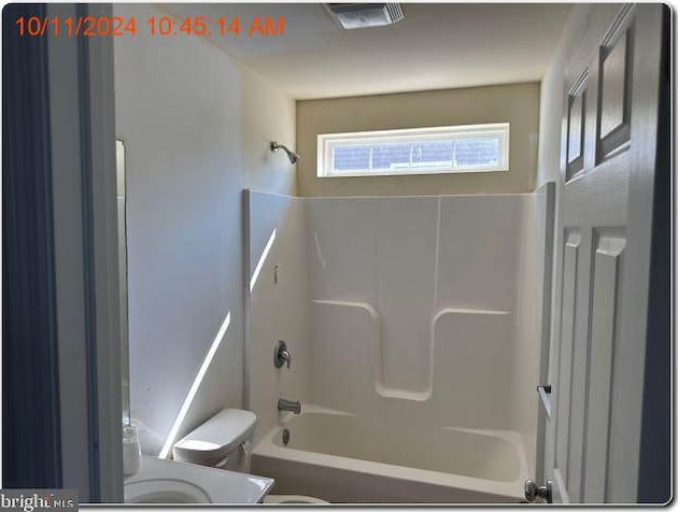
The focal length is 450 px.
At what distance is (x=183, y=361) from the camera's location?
1.62 metres

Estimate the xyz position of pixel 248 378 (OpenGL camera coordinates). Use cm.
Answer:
(-41, -55, -203)

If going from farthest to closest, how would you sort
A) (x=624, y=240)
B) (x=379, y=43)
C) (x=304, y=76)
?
(x=304, y=76)
(x=379, y=43)
(x=624, y=240)

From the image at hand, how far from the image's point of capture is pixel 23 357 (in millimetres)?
562

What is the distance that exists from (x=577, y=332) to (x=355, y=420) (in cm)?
190

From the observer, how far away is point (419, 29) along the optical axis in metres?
1.59

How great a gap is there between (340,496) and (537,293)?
1.23 metres

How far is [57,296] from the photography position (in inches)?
21.7

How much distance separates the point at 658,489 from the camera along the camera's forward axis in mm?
575

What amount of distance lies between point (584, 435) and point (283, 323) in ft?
5.62

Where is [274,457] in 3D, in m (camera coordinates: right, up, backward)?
(-0.28, -0.89, -1.99)

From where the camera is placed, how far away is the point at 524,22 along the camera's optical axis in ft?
5.07

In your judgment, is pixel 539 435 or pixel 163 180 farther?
pixel 539 435

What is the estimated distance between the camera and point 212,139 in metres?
1.76

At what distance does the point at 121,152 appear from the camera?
130 cm

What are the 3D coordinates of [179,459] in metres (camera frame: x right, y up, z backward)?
(-0.55, -0.70, -1.54)

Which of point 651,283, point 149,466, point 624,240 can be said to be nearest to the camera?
point 651,283

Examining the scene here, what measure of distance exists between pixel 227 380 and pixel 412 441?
115cm

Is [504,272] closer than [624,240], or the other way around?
[624,240]

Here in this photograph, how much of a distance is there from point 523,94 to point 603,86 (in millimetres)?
1710

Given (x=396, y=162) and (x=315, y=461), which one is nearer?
(x=315, y=461)

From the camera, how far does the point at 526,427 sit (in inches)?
84.2

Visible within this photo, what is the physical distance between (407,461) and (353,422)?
1.18 ft
